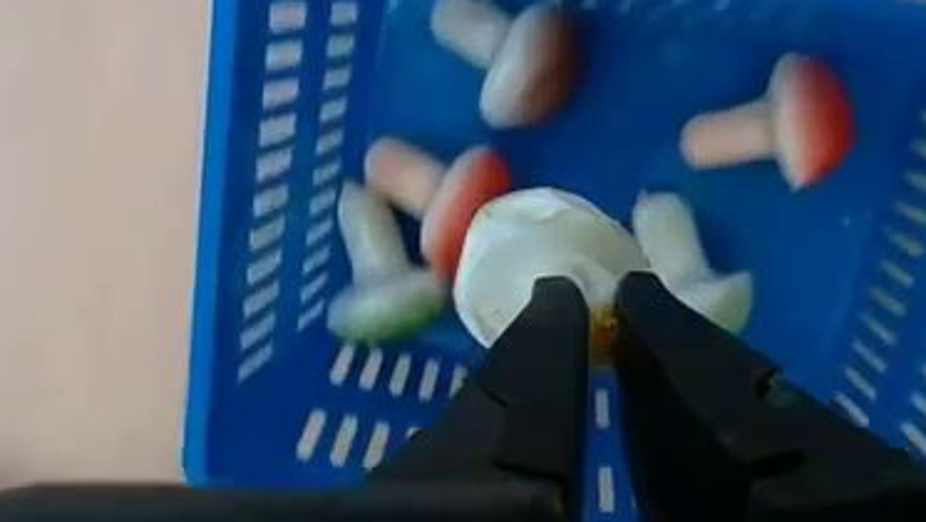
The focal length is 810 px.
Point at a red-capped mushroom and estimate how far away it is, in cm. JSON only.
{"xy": [438, 192], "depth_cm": 17.3}
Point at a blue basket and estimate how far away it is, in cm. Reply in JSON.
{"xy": [922, 264], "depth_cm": 17.4}
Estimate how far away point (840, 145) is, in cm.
16.5
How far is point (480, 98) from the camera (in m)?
0.174
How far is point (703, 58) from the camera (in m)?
0.181
